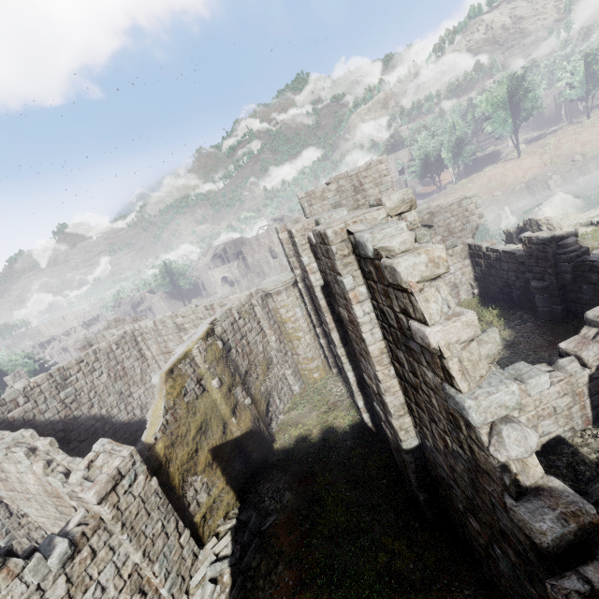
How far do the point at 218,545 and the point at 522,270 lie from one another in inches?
653

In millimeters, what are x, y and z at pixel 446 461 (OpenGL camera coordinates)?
(2909, -3204, -5910)

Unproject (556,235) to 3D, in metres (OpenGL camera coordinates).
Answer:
(10.26, 2.56, -11.96)

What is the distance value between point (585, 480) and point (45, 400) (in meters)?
20.9

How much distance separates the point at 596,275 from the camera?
11.0 metres

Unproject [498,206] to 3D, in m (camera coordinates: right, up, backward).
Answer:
(28.14, 13.18, -42.38)

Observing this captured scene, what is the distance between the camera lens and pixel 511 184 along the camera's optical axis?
4544cm

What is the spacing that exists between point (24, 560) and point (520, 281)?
19258mm

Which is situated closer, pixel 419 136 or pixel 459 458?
pixel 459 458

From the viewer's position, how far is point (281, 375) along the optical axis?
635 inches

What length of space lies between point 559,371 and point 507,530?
5530 millimetres

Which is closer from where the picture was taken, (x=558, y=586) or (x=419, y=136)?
(x=558, y=586)

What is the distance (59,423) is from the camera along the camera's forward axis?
49.3 ft

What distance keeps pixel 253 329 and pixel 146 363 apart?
32.2ft

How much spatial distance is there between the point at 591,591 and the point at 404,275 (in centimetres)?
393

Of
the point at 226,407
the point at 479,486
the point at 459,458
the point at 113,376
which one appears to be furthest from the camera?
the point at 113,376

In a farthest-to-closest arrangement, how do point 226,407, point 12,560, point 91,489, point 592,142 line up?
point 592,142
point 226,407
point 91,489
point 12,560

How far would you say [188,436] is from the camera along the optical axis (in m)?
10.0

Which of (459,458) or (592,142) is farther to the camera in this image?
(592,142)

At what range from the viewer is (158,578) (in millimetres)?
8070

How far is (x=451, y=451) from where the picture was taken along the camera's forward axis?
17.9ft

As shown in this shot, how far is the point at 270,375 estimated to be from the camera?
15.3 metres

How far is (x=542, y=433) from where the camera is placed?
323 inches
